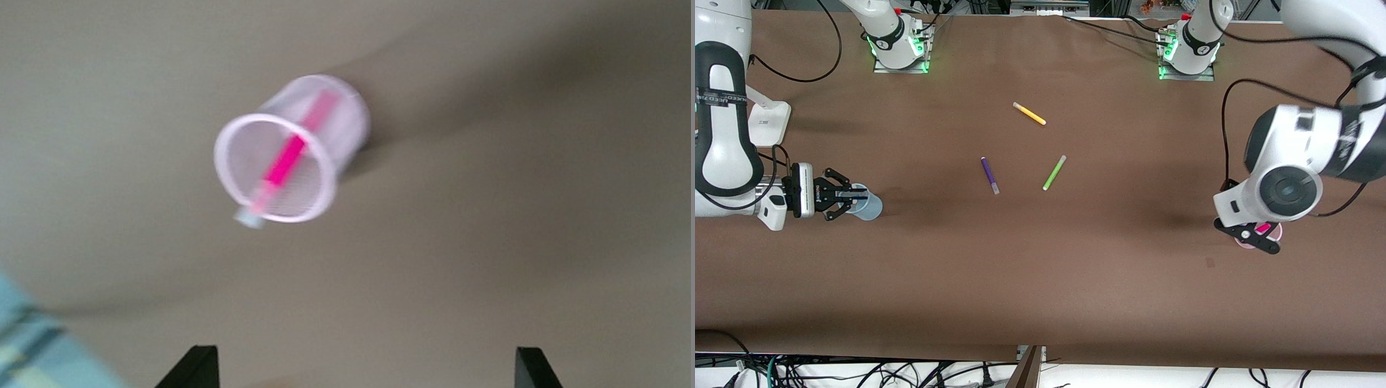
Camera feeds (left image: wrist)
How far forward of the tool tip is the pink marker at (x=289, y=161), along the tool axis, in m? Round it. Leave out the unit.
0.24

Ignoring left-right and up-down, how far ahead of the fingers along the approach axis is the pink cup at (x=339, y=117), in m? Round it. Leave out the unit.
0.23

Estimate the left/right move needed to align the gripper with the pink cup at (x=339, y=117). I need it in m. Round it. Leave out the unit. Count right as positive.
-0.04

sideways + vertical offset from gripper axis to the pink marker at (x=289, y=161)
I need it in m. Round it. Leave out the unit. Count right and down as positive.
[-0.08, -0.05]

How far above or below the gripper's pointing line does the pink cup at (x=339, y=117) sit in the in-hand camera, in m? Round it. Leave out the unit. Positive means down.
-0.08

